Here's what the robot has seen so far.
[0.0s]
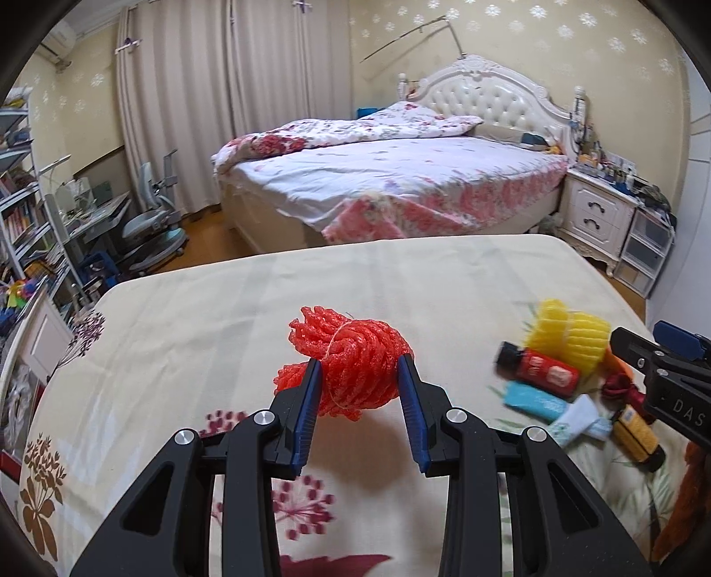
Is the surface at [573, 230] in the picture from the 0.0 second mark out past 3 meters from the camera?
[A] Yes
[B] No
B
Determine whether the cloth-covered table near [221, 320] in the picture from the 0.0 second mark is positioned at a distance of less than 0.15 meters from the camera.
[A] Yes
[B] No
B
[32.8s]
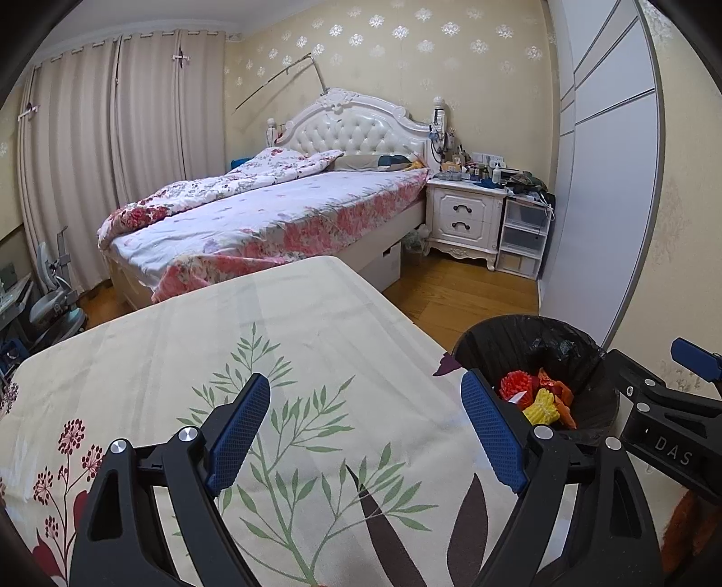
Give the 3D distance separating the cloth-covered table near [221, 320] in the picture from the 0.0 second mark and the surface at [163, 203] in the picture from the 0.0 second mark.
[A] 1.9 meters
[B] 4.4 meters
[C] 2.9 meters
A
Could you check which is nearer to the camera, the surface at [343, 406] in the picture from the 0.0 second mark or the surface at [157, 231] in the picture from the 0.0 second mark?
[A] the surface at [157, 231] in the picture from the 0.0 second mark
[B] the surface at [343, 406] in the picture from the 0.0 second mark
B
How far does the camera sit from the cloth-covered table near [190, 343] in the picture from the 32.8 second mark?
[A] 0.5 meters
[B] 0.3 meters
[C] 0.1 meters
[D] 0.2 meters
B
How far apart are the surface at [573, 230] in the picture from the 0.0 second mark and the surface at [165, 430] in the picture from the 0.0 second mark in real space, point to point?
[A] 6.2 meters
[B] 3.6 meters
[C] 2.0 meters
C
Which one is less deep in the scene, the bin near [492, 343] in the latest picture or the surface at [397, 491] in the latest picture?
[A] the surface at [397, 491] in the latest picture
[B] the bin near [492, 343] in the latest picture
A
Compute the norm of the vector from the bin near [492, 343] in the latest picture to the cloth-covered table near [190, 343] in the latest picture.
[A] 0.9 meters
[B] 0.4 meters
B
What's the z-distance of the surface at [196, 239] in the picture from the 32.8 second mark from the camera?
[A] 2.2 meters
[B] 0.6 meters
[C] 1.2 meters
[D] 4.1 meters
B
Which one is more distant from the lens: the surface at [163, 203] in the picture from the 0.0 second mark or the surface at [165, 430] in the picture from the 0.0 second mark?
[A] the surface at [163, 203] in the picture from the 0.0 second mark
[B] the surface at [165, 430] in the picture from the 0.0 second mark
A
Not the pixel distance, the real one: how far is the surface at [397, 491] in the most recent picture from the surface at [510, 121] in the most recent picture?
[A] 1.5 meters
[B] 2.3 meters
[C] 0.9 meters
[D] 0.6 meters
B
